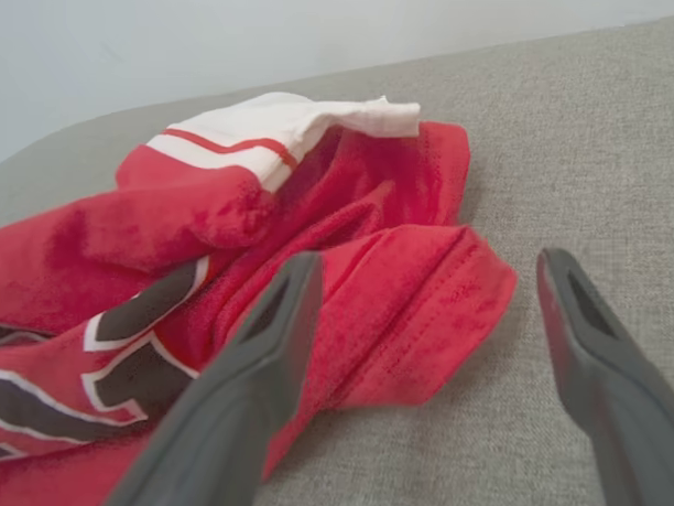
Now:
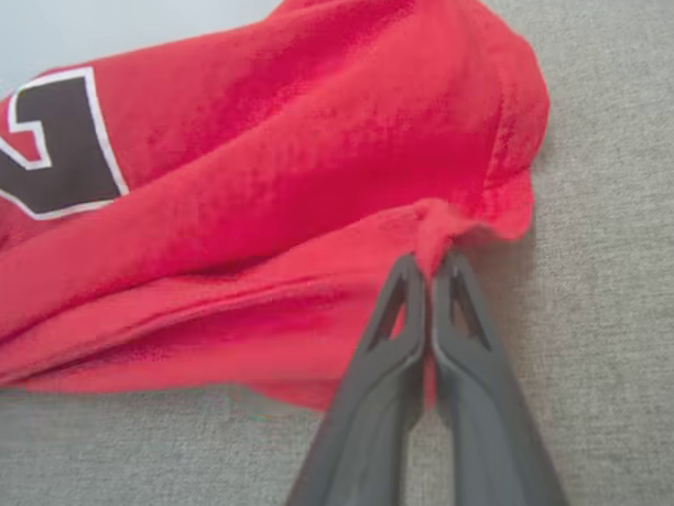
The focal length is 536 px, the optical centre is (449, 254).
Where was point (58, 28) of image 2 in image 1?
[236, 30]
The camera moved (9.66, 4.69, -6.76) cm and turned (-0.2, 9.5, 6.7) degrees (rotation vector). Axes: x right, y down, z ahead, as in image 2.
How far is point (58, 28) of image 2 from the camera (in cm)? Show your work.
Match in image 1: (236, 30)
Lens distortion: too large to triangulate
Depth ≈ 60.2 cm
